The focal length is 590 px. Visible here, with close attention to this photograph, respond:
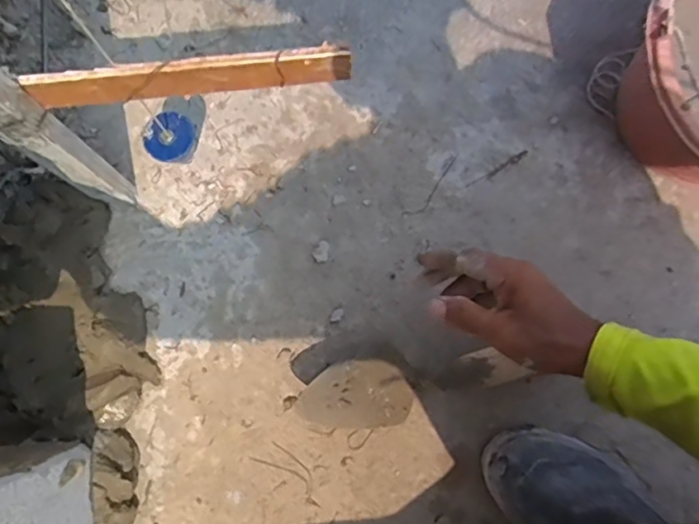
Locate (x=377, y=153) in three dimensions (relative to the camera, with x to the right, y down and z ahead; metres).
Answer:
(0.029, -0.116, 0.622)

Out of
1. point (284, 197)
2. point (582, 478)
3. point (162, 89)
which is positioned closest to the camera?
point (162, 89)

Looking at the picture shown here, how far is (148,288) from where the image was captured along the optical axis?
598 mm

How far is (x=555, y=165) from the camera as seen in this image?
624 millimetres

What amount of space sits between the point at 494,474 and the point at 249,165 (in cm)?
38.5

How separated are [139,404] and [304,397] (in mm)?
170

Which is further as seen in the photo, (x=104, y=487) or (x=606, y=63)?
(x=606, y=63)

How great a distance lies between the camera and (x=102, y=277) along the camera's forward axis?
0.583m

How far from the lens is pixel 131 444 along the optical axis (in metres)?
0.573

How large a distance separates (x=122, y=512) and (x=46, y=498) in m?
0.107

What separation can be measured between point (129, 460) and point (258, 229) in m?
0.256

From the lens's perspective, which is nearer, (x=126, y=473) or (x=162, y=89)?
(x=162, y=89)

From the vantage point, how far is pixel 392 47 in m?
0.643

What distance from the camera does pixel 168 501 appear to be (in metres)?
0.572

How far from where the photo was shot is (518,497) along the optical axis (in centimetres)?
53.7

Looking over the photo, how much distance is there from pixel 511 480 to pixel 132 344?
37.8 centimetres

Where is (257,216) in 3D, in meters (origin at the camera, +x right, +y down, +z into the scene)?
(-0.097, -0.047, 0.609)

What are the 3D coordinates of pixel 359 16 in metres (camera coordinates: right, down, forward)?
(0.011, -0.271, 0.640)

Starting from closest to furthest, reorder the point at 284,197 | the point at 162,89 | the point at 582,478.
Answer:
the point at 162,89 → the point at 582,478 → the point at 284,197

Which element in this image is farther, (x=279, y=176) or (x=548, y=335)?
(x=279, y=176)

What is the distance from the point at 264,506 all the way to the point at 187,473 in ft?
0.269

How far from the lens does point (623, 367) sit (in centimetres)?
41.6

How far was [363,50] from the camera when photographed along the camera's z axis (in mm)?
631
